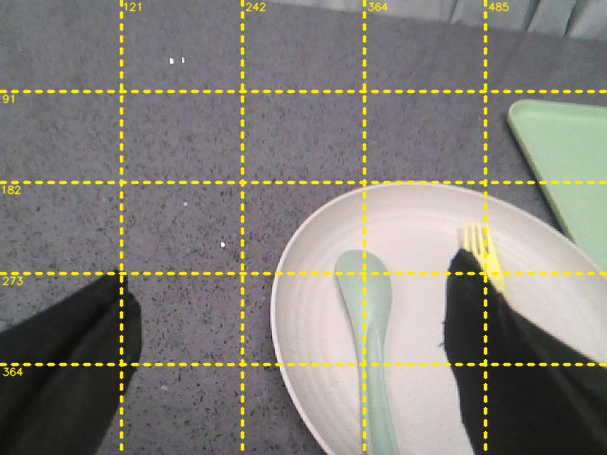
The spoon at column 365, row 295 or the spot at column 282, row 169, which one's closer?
spoon at column 365, row 295
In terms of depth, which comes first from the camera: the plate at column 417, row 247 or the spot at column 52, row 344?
spot at column 52, row 344
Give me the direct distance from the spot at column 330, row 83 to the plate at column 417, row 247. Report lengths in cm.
22
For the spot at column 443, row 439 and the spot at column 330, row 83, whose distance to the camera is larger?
spot at column 330, row 83
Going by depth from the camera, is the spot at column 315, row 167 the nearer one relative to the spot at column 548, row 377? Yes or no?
No.
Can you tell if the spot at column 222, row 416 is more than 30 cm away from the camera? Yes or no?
No.
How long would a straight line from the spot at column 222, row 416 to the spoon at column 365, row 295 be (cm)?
11
